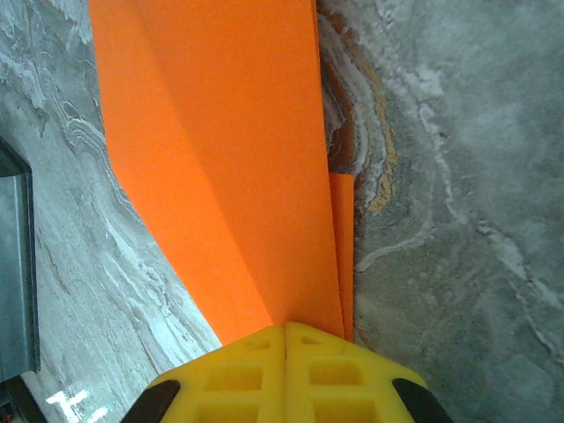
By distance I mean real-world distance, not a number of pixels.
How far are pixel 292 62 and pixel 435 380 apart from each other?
74 millimetres

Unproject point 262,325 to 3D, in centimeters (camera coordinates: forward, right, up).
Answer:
(9.9, -0.6, -3.3)

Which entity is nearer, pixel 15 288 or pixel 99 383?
pixel 99 383

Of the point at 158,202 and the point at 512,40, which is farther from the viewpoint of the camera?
the point at 158,202

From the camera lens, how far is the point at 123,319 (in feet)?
0.52

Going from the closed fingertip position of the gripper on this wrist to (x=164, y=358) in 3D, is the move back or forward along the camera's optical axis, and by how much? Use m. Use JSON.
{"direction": "forward", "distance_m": 0.049}

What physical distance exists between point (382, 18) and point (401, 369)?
6.7 cm

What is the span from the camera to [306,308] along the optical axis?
0.284 feet

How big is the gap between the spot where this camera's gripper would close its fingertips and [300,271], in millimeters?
23

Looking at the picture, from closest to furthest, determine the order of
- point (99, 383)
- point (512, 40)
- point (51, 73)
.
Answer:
point (512, 40) < point (51, 73) < point (99, 383)

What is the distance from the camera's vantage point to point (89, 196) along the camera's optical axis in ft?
0.52

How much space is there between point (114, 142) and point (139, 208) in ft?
0.09

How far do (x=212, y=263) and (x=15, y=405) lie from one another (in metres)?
0.36

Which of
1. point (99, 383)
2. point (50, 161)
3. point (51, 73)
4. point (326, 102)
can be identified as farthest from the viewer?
point (99, 383)

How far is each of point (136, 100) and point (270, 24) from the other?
64 millimetres

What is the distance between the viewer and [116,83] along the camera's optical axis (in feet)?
0.40

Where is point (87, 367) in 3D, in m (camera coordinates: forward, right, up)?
(0.203, -0.117, -0.093)

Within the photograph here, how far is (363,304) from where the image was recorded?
0.08 m

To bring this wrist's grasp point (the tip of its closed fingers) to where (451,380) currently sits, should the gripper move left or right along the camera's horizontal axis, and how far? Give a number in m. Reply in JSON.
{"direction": "right", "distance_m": 0.033}

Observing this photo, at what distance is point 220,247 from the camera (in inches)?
4.01

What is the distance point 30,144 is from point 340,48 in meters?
0.19

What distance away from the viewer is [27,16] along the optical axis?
16.0cm

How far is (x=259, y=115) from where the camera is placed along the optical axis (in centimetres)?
8.2

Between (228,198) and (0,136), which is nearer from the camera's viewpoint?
(228,198)

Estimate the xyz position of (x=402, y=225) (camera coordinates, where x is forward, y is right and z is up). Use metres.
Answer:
(0.070, 0.024, -0.003)

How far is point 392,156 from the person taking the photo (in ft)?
0.22

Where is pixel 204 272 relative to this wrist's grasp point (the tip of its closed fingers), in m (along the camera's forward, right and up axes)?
(0.017, -0.026, 0.016)
